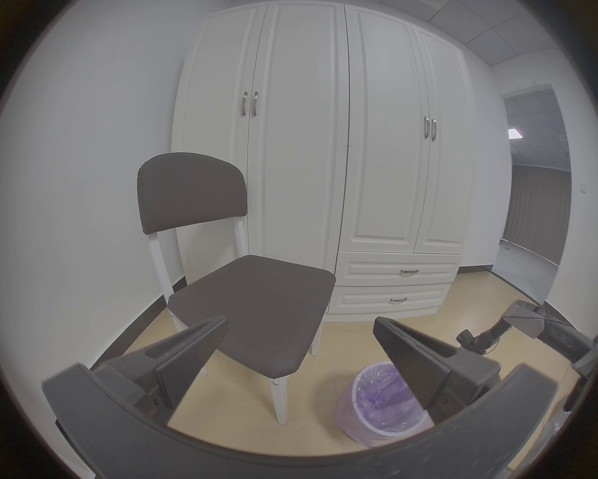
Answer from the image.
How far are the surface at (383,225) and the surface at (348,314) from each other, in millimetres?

516 mm.

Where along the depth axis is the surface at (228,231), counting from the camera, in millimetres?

676 mm.

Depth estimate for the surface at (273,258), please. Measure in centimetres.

72 cm.

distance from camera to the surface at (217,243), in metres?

0.69 m.

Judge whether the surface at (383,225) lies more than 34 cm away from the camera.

Yes.

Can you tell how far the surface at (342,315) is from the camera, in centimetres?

84 cm.

